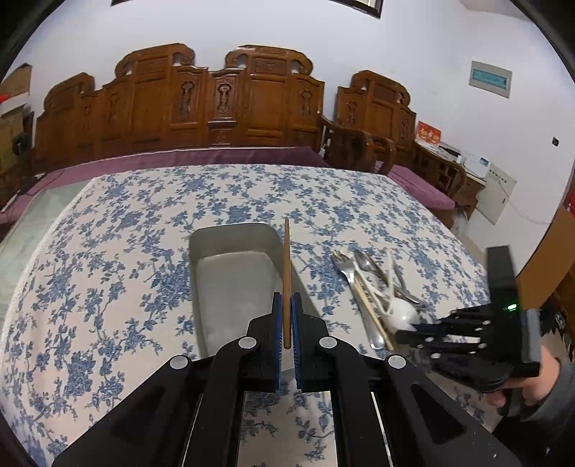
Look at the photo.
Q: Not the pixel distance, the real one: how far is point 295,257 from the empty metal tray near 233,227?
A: approximately 4.3 inches
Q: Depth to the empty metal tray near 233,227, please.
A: approximately 12.1 inches
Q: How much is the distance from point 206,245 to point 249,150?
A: approximately 36.7 inches
